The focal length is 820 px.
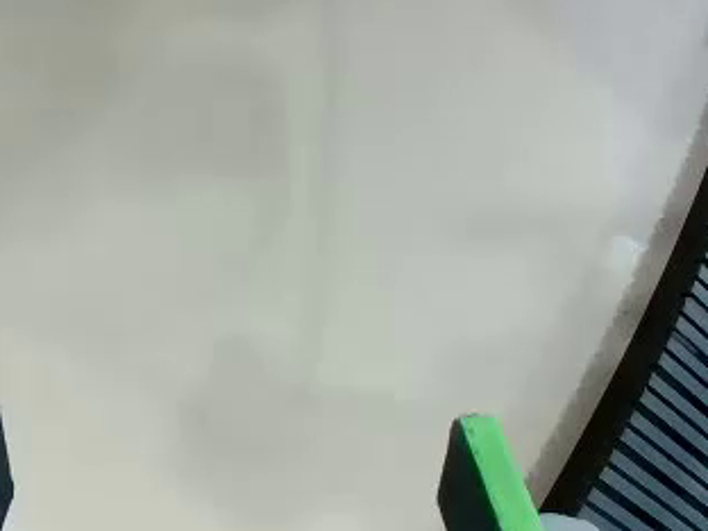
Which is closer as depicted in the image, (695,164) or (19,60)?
(19,60)

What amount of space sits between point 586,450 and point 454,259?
8.9cm

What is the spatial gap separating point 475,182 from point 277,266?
0.081m

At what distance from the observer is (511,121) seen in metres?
0.305

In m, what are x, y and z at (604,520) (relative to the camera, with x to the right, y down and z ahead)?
(0.093, 0.092, 0.277)

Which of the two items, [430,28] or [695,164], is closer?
[430,28]

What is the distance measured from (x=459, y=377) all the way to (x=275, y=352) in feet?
0.224

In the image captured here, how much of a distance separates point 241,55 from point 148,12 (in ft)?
0.118

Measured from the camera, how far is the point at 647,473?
0.938 ft

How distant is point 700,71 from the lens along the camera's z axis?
1.120 feet

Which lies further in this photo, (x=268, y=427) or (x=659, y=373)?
(x=659, y=373)

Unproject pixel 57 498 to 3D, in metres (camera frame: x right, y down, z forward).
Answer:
(-0.093, 0.077, 0.242)

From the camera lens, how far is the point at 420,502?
281 millimetres

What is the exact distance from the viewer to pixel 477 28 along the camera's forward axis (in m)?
0.304

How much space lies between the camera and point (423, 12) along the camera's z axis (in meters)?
0.297

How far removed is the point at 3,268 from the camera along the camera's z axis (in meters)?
0.242

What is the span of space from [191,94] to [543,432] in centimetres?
17.8

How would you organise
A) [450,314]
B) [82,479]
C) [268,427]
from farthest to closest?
[450,314]
[268,427]
[82,479]

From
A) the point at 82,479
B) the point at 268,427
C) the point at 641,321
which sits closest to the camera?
the point at 82,479

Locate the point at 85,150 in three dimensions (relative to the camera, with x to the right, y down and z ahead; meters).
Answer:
(-0.088, -0.037, 0.253)

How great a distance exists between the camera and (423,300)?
28.7 cm

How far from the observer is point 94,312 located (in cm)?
25.1
